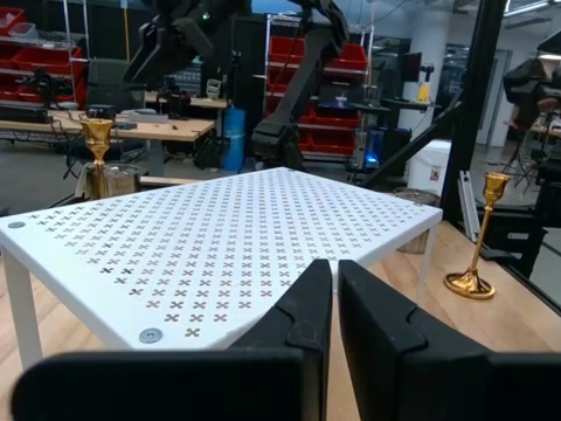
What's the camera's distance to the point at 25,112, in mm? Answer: 1918 mm
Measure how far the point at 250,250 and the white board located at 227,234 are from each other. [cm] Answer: 3.2 cm
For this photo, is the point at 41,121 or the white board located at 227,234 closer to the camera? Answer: the white board located at 227,234
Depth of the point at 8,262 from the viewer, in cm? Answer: 27.6 cm
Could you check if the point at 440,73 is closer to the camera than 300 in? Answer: yes
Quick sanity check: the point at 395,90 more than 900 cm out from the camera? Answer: no
